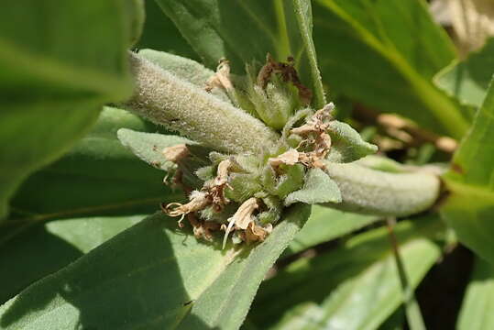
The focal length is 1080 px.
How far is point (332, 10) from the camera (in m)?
0.30
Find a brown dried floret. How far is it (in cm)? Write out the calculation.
Location: (285, 76)
Edges: (264, 64), (312, 93)
Size in pixels = √((312 − 264)² + (93 − 64)²) = 56 px
Actual size ≈ 1.2 cm
Depth = focal length × actual size ÷ size in pixels = 1080 × 1.2 ÷ 56 = 23.1 cm
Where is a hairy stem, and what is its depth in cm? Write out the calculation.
Location: (193, 110)
Edges: (135, 79), (272, 143)
Size in pixels = √((272 − 135)² + (143 − 79)²) = 151 px
Actual size ≈ 2.9 cm
Depth = focal length × actual size ÷ size in pixels = 1080 × 2.9 ÷ 151 = 20.7 cm
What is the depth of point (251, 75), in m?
0.23
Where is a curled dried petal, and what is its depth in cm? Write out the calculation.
Location: (241, 217)
Edges: (223, 247), (256, 198)
Size in pixels = √((256 − 223)² + (247 − 198)²) = 59 px
Actual size ≈ 1.2 cm
Depth = focal length × actual size ÷ size in pixels = 1080 × 1.2 ÷ 59 = 22.0 cm
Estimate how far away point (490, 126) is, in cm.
26.0
